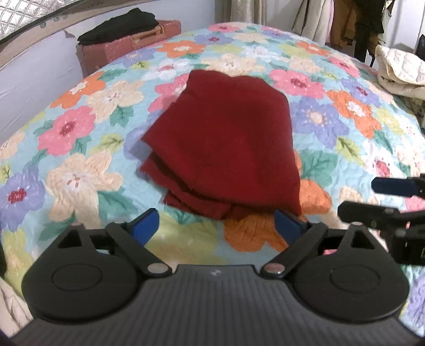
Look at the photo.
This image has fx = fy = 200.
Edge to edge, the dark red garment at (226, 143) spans 7.9 inches.
